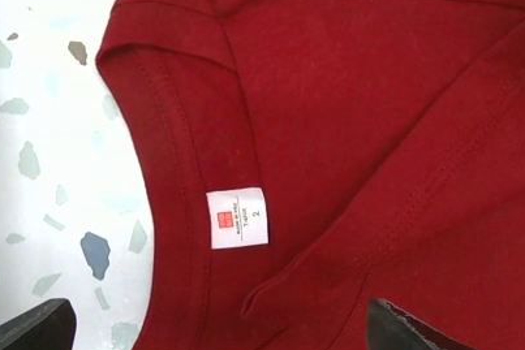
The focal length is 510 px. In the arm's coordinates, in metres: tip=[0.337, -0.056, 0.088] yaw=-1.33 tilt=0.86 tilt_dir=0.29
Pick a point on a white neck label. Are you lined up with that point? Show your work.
White neck label: at (237, 217)
Where the gripper would land, going straight down: (234, 285)
Gap right in the picture ≈ 0.002 m
Gap up in the picture ≈ 0.029 m
Picture right, in the arm's axes = (cos(yaw), sin(yaw)) = (cos(-1.33), sin(-1.33)) = (0.238, -0.971)
Picture up, in the arm's axes = (-sin(yaw), cos(yaw)) = (0.971, 0.238)
Move = gap right · picture right + gap up · picture up = 0.002 · (0.238, -0.971) + 0.029 · (0.971, 0.238) = (0.029, 0.005) m
New position = tip + move = (0.337, -0.056) + (0.029, 0.005) = (0.366, -0.051) m
Length of the move = √(0.029² + 0.005²) = 0.029 m
Lined up (within 0.02 m)? 0.029 ≥ 0.02, so no
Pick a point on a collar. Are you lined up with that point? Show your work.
Collar: at (175, 212)
Where the gripper would land, going straight down: (234, 285)
Gap right in the picture ≈ -0.026 m
Gap up in the picture ≈ 0.032 m
Picture right, in the arm's axes = (cos(yaw), sin(yaw)) = (cos(-1.33), sin(-1.33)) = (0.238, -0.971)
Picture up, in the arm's axes = (-sin(yaw), cos(yaw)) = (0.971, 0.238)
Move = gap right · picture right + gap up · picture up = -0.026 · (0.238, -0.971) + 0.032 · (0.971, 0.238) = (0.025, 0.033) m
New position = tip + move = (0.337, -0.056) + (0.025, 0.033) = (0.362, -0.023) m
Length of the move = √(0.025² + 0.033²) = 0.041 m
Lined up (within 0.02 m)? 0.041 ≥ 0.02, so no
